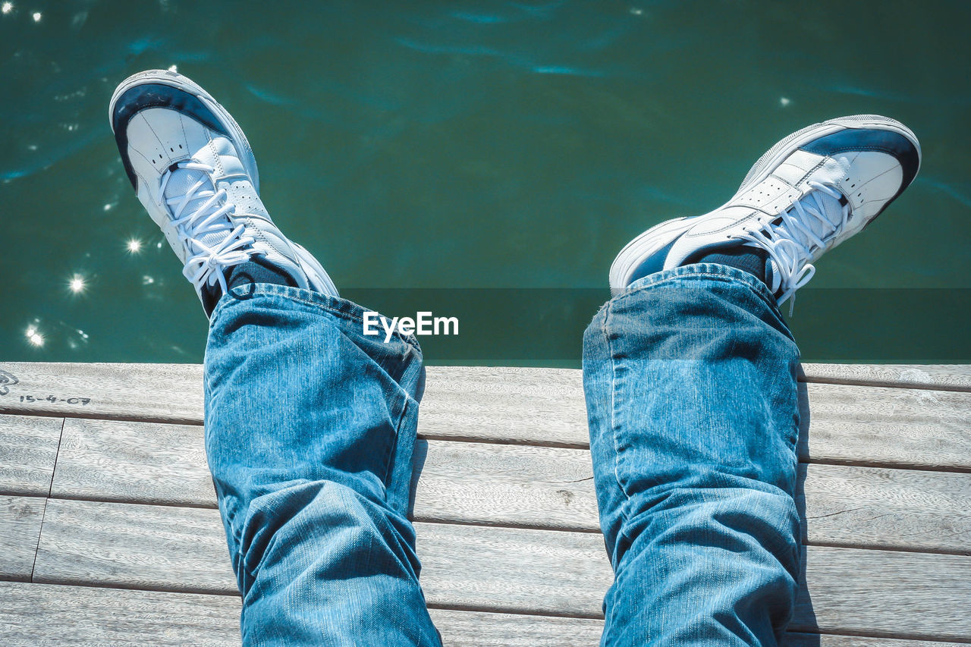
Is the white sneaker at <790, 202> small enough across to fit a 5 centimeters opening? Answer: no
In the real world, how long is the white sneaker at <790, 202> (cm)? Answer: 28.0 centimeters
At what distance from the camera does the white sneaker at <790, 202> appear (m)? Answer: 0.743 meters
